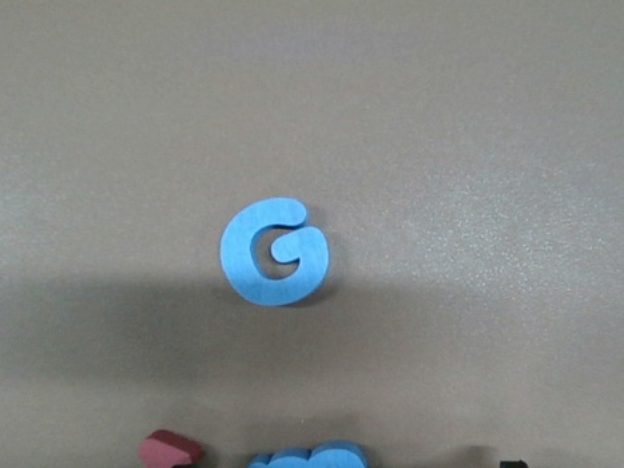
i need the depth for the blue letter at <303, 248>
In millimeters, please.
About 152 millimetres.
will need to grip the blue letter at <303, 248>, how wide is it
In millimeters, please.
Approximately 30 millimetres.
